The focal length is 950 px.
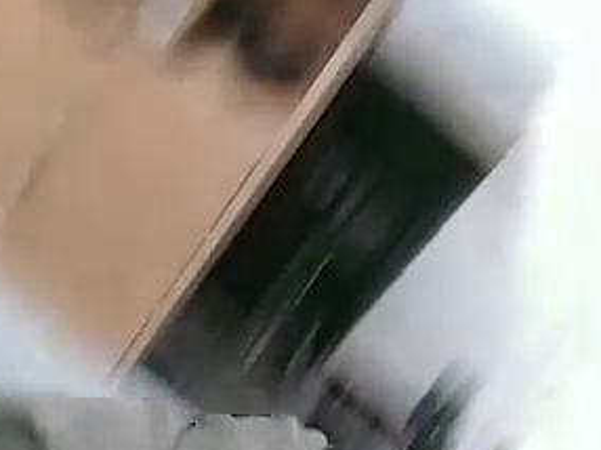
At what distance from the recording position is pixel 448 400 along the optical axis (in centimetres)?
169.6

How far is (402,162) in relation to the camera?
166.9 cm

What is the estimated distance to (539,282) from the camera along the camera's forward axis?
5.024ft

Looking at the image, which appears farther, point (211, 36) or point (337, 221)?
point (337, 221)

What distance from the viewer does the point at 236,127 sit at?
1311 mm

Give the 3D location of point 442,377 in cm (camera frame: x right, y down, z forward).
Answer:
(26.6, 28.6, 176.5)

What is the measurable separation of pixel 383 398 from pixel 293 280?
28.9cm

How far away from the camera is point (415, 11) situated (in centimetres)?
160.7

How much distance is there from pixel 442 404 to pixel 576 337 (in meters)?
0.48

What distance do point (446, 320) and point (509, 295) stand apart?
0.13m

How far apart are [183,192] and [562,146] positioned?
0.64 meters

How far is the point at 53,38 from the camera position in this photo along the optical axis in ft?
4.40

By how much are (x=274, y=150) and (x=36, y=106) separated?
0.34 m

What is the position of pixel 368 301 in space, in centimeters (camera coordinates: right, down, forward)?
(12.7, 14.3, 177.3)

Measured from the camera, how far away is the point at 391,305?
1.76 m

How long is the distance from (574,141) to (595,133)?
0.04m

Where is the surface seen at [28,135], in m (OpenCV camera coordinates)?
(-0.379, -0.122, 1.382)

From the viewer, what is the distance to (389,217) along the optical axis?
170.8 cm

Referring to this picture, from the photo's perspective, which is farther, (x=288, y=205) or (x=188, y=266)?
(x=288, y=205)

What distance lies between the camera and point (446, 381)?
5.780ft
